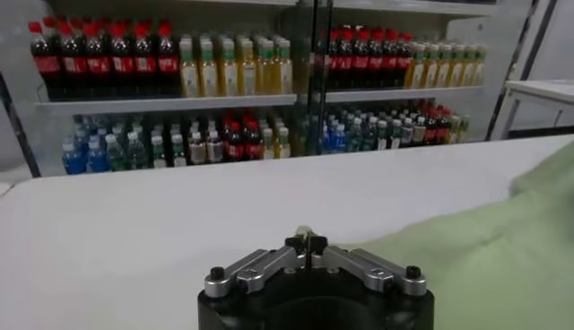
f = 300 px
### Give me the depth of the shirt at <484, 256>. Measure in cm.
32.0 cm.

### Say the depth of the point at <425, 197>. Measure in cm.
41.5 cm.

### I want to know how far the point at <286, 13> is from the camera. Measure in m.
1.201 m.

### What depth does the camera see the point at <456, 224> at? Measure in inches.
14.4 in.

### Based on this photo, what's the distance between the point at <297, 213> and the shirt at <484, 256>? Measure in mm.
212 mm.

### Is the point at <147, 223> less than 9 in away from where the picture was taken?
No.

